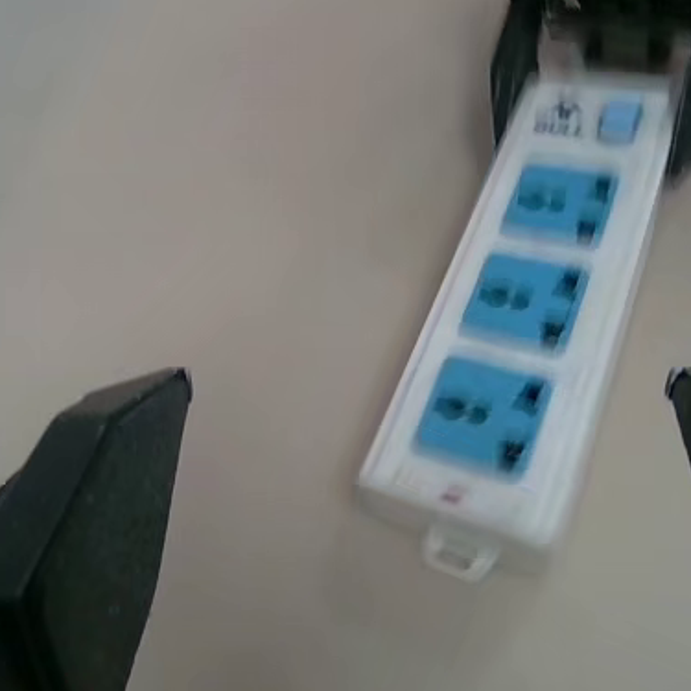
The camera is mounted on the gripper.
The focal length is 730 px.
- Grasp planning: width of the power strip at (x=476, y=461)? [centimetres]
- 6.2 centimetres
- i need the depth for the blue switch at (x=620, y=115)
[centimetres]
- 26.3 centimetres
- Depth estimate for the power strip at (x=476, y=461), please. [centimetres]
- 21.3 centimetres
